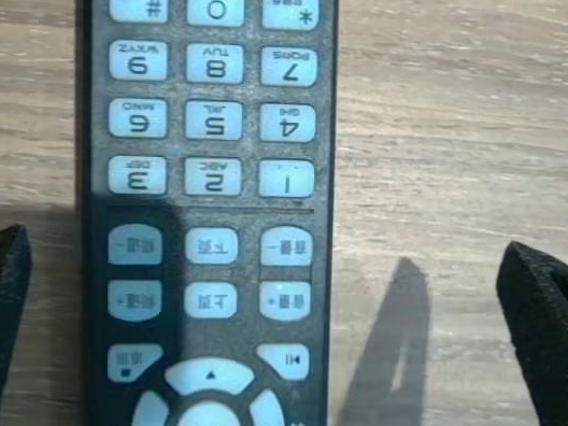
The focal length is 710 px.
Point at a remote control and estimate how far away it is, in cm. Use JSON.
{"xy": [209, 152], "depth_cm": 13.4}
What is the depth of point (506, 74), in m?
0.176
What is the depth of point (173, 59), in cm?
13.1
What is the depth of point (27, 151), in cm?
15.2
